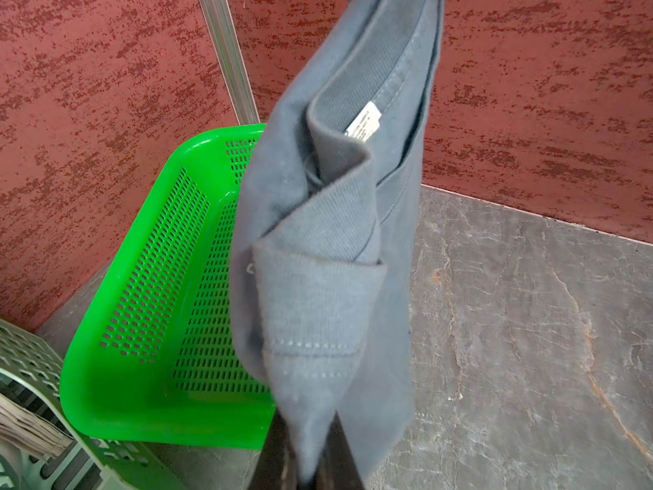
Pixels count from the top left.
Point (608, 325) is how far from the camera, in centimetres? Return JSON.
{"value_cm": 31.5}
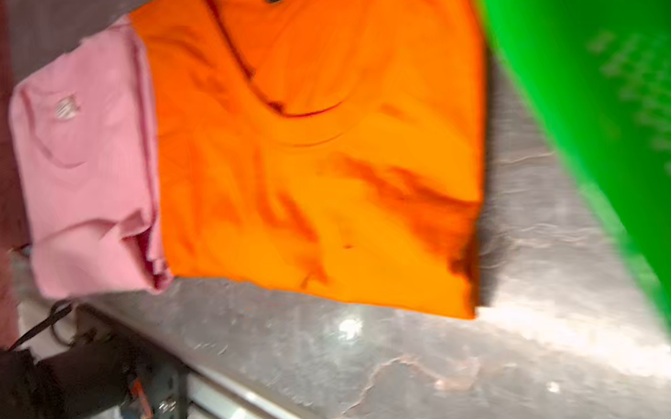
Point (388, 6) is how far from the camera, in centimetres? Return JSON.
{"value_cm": 23.2}
